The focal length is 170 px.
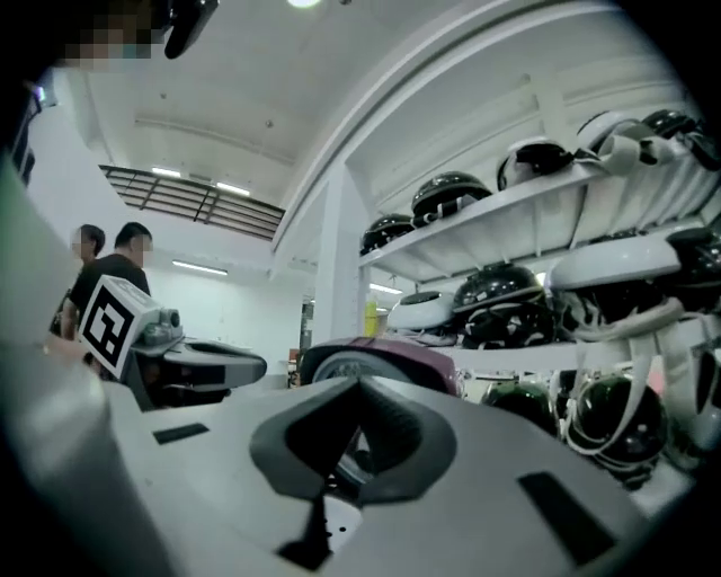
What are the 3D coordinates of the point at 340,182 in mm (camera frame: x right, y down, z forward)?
(-130, -709, 1000)

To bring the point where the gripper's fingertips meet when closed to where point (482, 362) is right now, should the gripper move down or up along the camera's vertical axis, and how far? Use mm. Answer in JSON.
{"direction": "down", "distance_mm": 127}

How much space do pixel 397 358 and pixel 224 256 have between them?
3498mm

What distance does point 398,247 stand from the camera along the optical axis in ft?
2.147

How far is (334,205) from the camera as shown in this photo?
3.283 feet

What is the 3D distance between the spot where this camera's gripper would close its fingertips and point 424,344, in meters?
0.500

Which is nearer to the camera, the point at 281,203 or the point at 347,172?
the point at 347,172

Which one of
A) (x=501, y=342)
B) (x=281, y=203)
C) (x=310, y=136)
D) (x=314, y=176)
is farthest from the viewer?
(x=281, y=203)

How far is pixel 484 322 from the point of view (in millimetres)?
354

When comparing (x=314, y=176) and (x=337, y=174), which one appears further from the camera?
(x=314, y=176)

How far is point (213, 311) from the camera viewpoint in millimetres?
3008

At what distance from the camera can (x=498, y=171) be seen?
1.404ft

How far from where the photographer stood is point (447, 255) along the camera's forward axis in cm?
75.0

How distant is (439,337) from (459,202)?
43.8 cm

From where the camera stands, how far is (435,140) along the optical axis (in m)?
1.014

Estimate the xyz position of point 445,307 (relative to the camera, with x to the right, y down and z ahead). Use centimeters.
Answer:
(30.8, 6.1, 57.9)

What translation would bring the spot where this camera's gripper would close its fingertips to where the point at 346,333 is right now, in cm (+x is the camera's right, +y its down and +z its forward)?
(-6.2, 15.3, 69.6)

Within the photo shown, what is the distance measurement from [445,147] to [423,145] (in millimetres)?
187

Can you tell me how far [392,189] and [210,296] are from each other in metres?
4.071

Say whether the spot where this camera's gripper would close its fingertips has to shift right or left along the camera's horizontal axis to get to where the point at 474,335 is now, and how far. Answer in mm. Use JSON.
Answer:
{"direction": "right", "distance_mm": 301}

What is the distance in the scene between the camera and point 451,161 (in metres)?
1.165

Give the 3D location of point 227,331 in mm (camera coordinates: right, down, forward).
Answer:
(-2909, 906, 3094)

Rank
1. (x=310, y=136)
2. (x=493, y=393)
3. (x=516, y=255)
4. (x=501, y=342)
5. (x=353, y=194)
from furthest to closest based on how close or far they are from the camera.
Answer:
(x=310, y=136) → (x=353, y=194) → (x=516, y=255) → (x=493, y=393) → (x=501, y=342)

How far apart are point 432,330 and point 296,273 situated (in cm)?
341.4

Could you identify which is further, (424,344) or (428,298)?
(428,298)

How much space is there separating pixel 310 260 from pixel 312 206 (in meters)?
1.857

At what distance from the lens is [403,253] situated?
2.369 feet
